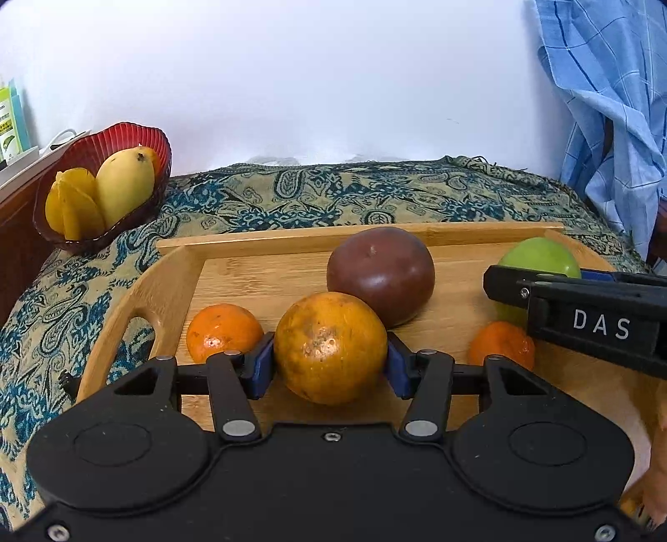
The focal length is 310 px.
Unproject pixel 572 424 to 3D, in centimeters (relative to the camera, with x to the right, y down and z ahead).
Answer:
(5.6, 3.8, 4.8)

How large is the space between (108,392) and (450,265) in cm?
22.6

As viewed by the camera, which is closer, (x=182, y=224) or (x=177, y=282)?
(x=177, y=282)

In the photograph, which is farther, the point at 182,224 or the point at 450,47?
the point at 450,47

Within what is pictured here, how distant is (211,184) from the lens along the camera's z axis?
34.3 cm

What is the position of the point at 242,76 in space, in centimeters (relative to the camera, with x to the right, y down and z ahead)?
(-15.0, -31.3, 44.2)

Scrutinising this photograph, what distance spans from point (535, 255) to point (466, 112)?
470 mm

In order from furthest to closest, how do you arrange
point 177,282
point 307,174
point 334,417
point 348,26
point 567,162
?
point 567,162
point 348,26
point 307,174
point 177,282
point 334,417

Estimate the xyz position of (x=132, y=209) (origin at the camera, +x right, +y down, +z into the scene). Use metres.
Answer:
(-0.225, -0.060, 0.297)

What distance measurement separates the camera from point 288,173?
35.8 centimetres

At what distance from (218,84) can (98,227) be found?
0.318 metres

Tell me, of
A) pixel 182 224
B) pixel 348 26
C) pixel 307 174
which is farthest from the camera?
pixel 348 26

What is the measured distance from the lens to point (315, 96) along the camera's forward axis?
0.474 m

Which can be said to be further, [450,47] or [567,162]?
[567,162]

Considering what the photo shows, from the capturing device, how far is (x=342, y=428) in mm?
62

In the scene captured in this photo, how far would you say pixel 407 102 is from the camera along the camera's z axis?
487 mm

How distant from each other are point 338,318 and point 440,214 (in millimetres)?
233

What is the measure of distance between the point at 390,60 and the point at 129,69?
469 millimetres

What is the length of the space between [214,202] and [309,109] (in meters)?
0.260

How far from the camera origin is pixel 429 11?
0.384 metres

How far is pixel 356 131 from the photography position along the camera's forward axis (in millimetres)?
515

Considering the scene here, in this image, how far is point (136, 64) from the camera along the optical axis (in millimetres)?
392

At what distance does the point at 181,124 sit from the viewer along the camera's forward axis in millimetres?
477
